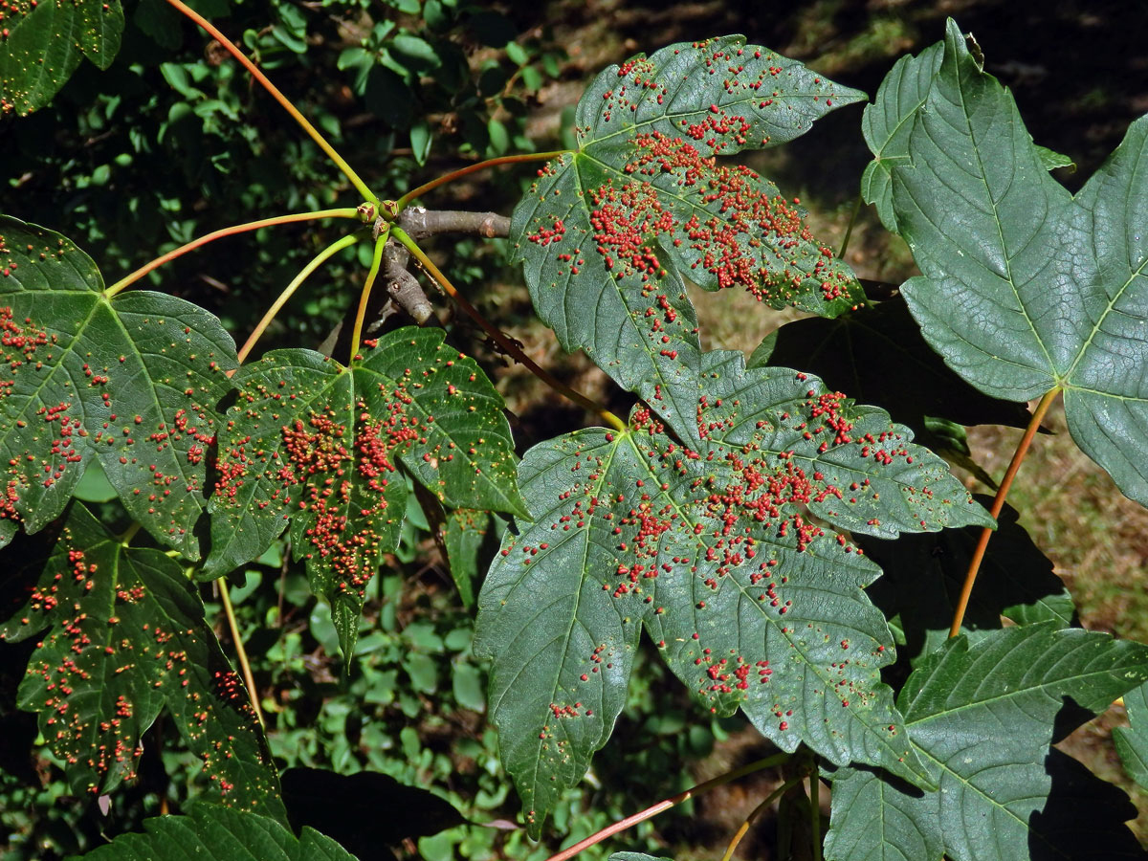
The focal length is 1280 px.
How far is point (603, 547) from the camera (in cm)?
29.6
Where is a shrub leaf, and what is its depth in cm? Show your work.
Location: (675, 208)
Endpoints: (589, 352), (771, 53)
Apparent size = sqrt((771 - 589)^2 + (352 - 53)^2) = 350 px
Actual size: about 7.9 cm
Depth = focal length * actual size / apparent size = 1280 * 7.9 / 350 = 28.9 cm
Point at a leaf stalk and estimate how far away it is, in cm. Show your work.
Location: (220, 234)
Endpoints: (103, 292), (356, 209)
Apparent size = sqrt((356 - 103)^2 + (292 - 209)^2) = 266 px
Actual size: about 6.4 cm
Depth = focal length * actual size / apparent size = 1280 * 6.4 / 266 = 30.8 cm
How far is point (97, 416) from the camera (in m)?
0.296
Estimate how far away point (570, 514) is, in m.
0.298
